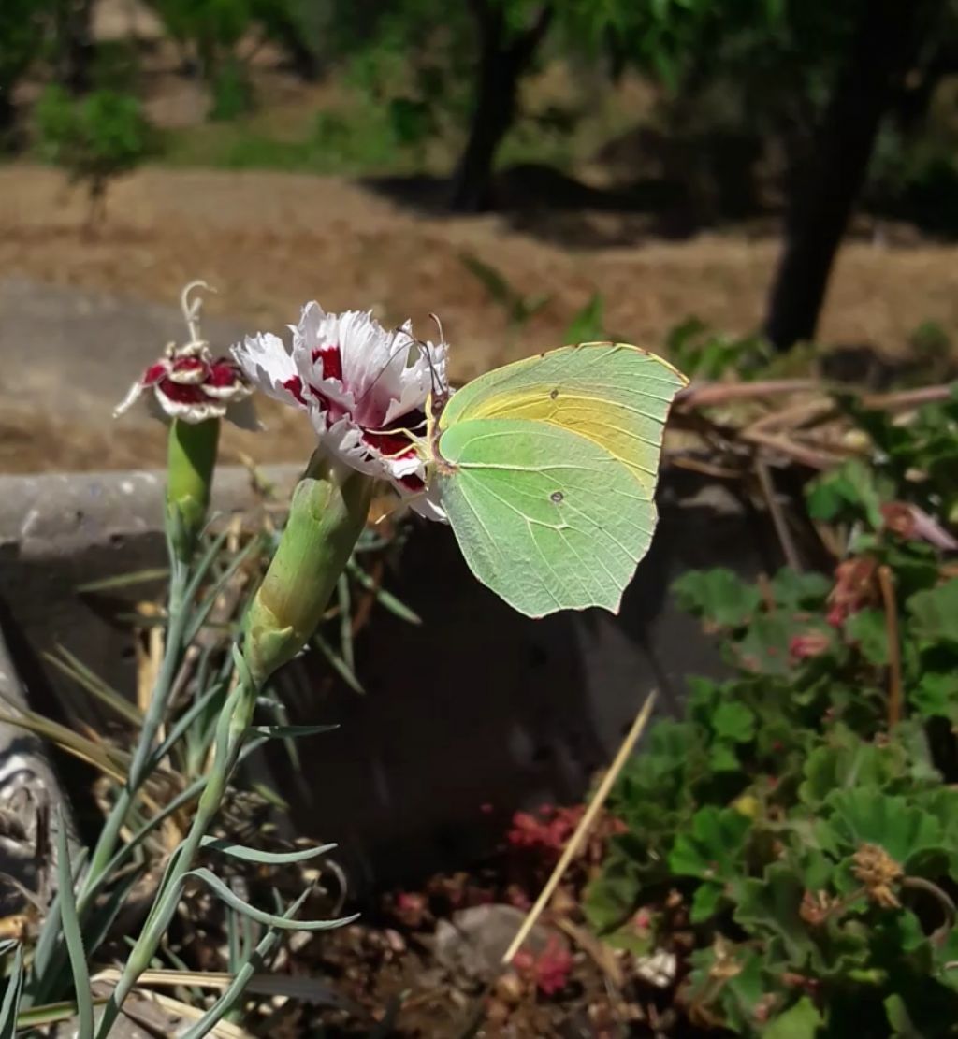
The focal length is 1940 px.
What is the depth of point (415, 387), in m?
0.264
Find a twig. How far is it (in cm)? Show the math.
Pixel: (582, 827)
Edge pixels: (505, 964), (655, 692)
Size in the image = √((655 - 505)² + (964 - 692)²) = 311 px
True size ≈ 6.4 cm
Distance from the camera = focal length · true size / size in the image = 1940 · 6.4 / 311 = 39.9 cm
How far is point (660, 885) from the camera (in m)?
0.376
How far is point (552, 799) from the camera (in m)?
0.437
